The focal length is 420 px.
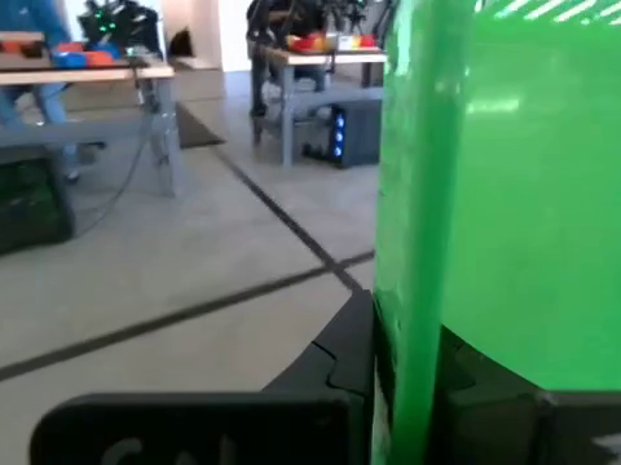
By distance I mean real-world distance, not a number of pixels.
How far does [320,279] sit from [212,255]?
0.628 m

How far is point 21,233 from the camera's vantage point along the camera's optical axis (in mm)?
2313

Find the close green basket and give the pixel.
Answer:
(566, 194)

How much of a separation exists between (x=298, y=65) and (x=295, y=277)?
1.828 metres

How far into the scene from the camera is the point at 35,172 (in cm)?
226.1

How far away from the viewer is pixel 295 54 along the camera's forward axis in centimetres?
308.4

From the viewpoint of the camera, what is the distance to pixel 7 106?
2458 mm

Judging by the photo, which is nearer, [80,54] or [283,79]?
[80,54]

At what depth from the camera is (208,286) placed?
6.974 ft

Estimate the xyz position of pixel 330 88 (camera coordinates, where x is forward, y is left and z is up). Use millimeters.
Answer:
(3453, -170, 1188)

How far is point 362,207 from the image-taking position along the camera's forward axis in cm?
294.0

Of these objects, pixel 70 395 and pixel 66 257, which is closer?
pixel 70 395

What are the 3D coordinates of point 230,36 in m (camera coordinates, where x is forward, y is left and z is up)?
(5.924, 1.103, 2.738)

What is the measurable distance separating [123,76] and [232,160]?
49.23 inches

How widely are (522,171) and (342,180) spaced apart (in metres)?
3.240

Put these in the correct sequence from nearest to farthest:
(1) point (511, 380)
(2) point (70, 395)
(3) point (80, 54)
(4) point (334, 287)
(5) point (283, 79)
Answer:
(1) point (511, 380) → (2) point (70, 395) → (4) point (334, 287) → (3) point (80, 54) → (5) point (283, 79)

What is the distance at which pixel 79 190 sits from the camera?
2966 mm

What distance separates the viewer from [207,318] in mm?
1927
